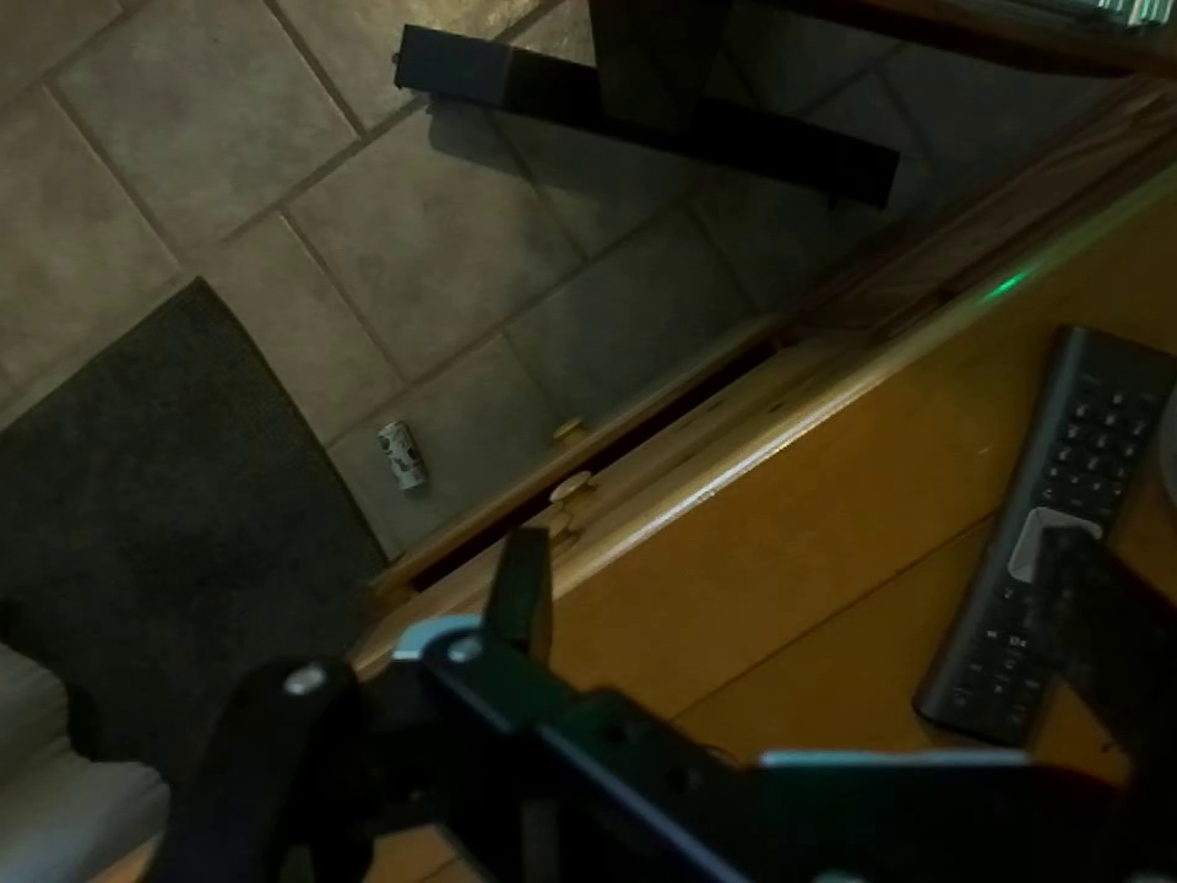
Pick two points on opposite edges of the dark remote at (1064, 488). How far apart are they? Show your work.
Physical span ≈ 18.5 cm
Edge pixels: (966, 735), (1124, 341)
Span in pixels = √((1124 - 966)² + (735 - 341)²) = 424 px
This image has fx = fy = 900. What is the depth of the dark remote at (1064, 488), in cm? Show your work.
Distance from the camera = focal length · physical span / span in pixels = 900 · 18.5 / 424 = 39.3 cm
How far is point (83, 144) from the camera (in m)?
1.208
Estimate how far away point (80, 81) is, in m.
1.194
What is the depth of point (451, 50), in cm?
111.1
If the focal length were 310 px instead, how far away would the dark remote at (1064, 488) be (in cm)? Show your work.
Distance from the camera = focal length · physical span / span in pixels = 310 · 18.5 / 424 = 13.5 cm
